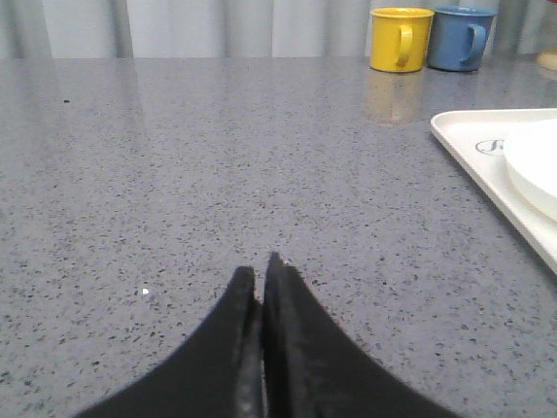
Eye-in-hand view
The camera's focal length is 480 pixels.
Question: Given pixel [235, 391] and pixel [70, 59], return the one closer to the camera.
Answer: Pixel [235, 391]

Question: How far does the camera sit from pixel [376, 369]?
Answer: Roughly 7 cm

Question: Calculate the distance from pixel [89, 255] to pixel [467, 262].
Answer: Roughly 20 cm

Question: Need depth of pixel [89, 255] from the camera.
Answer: Roughly 25 cm

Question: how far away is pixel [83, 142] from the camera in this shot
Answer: Roughly 39 cm

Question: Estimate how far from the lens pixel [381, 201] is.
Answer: Roughly 30 cm

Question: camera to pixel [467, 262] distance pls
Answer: Roughly 25 cm

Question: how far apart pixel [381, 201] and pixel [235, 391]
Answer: Roughly 25 cm

